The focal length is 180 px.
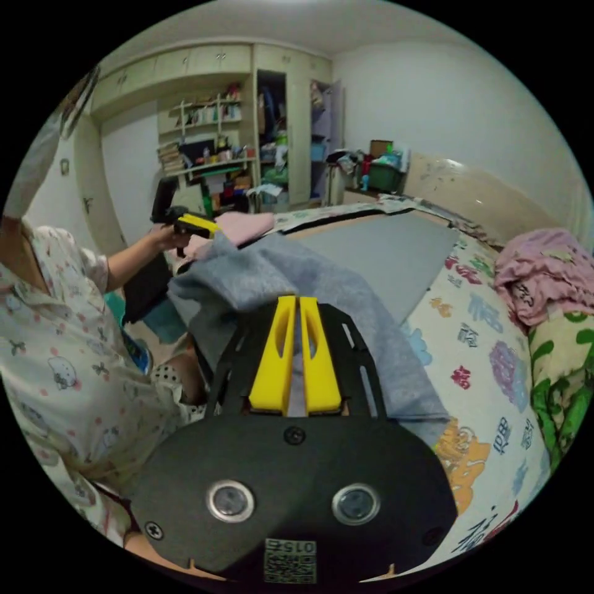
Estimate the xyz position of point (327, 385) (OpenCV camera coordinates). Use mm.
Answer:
(13, 34, 66)

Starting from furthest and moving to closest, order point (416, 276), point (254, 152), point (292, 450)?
point (254, 152)
point (416, 276)
point (292, 450)

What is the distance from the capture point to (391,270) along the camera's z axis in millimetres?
609

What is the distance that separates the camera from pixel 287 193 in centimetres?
340.8

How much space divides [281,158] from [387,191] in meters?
2.104

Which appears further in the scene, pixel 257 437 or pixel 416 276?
pixel 416 276

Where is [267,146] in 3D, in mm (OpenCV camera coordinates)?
(-534, -3030, 2609)

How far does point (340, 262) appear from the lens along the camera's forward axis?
0.643 metres

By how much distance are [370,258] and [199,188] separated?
3444 mm

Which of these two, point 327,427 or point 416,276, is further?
point 416,276

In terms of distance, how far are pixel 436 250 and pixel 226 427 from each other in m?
1.206

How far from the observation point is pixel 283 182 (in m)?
3.160

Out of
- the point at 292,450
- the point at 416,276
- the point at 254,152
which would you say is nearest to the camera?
the point at 292,450

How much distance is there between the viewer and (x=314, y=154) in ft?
10.116

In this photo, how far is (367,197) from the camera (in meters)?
2.252

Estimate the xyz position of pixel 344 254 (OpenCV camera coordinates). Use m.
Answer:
(0.205, -0.193, 0.688)

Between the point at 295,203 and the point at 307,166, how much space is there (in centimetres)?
89.3

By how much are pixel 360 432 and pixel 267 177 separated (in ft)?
13.038

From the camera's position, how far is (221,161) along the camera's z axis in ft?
8.108

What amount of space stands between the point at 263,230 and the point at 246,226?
9.4 cm

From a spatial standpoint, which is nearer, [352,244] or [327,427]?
[327,427]

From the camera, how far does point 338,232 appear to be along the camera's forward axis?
2.841 ft

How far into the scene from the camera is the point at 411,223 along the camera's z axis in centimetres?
120.7
